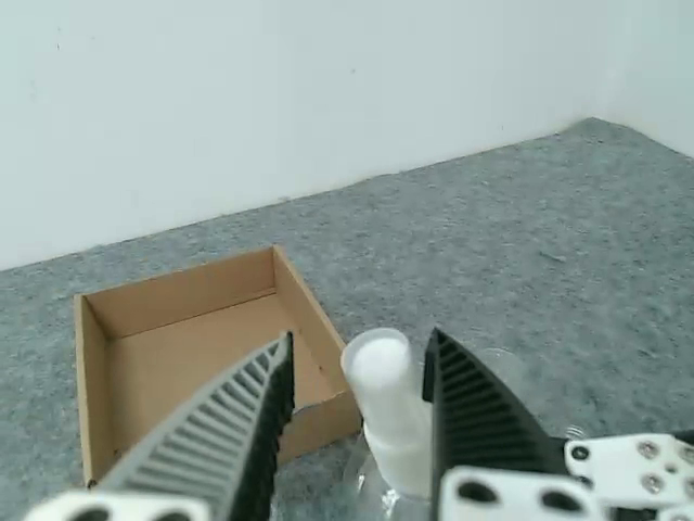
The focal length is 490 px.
[request] Of the spot at x=389, y=309 and the spot at x=283, y=112, which sits deeper in the scene?
[reply] Of the pair the spot at x=389, y=309 and the spot at x=283, y=112, the one farther out is the spot at x=283, y=112.
[request] Of the spot at x=422, y=26 and the spot at x=457, y=144, which sits deeper in the scene?
[reply] Of the pair the spot at x=422, y=26 and the spot at x=457, y=144, the one farther out is the spot at x=457, y=144.
[request] Of the spot at x=668, y=51 and the spot at x=601, y=220, which sits deeper in the scene?
[reply] Of the pair the spot at x=668, y=51 and the spot at x=601, y=220, the one farther out is the spot at x=668, y=51.
[request] From this vantage point, how far off is the spot at x=367, y=139?
[reply] Along the camera's viewing axis, the spot at x=367, y=139 is 628 millimeters out.
